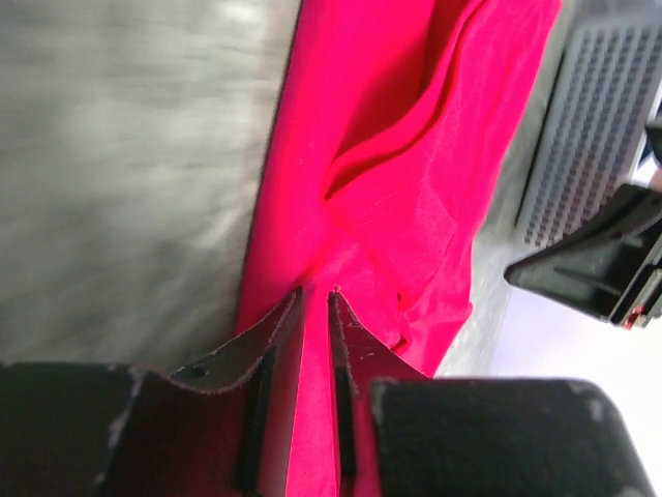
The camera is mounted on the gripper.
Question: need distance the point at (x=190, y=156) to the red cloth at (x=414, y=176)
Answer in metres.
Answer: Best guess: 0.101 metres.

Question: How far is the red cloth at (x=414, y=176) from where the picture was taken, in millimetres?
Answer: Maybe 172 millimetres.

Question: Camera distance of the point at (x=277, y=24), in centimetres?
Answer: The point at (x=277, y=24) sits about 11.0 centimetres away.

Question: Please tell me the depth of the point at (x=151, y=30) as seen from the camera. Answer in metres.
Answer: Its depth is about 0.084 metres.

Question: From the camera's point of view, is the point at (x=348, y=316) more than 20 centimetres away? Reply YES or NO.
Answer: NO

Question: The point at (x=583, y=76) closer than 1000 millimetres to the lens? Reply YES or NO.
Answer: YES

